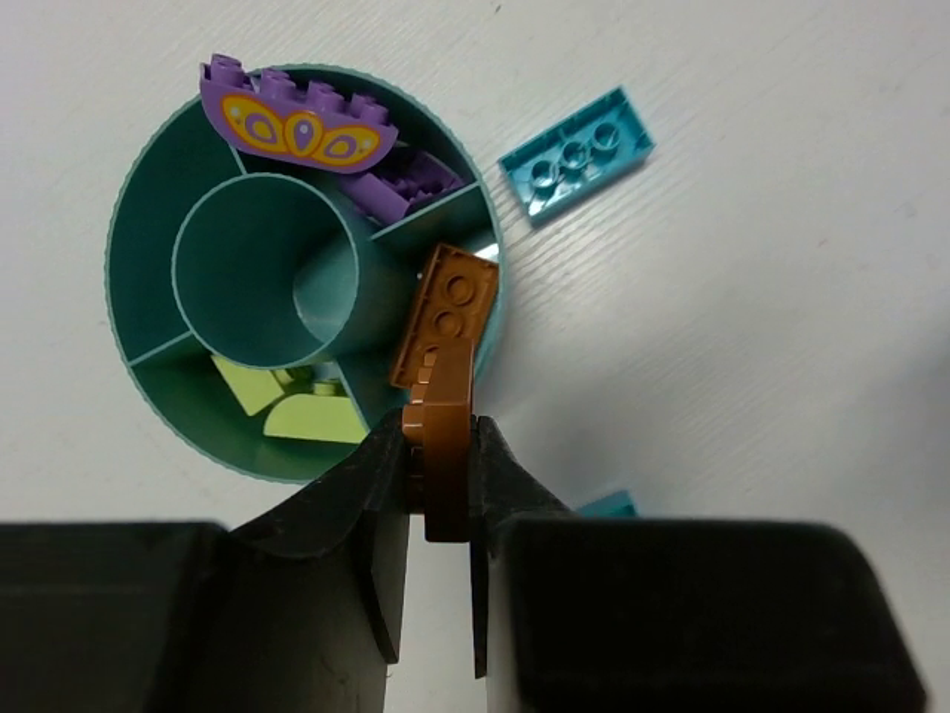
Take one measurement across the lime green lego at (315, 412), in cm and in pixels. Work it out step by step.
True size ≈ 1.9 cm
Edge pixels: (314, 440), (317, 396)
Size in pixels = √((317 - 314)² + (440 - 396)²) = 44 px
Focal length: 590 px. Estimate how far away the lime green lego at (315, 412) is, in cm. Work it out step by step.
Distance = focal length × true size / size in pixels = 590 × 1.9 / 44 = 25.5 cm
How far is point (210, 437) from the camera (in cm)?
22.6
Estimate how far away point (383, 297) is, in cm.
21.1
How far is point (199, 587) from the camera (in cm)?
3.6
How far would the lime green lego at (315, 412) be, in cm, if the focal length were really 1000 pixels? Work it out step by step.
Distance = focal length × true size / size in pixels = 1000 × 1.9 / 44 = 43.2 cm
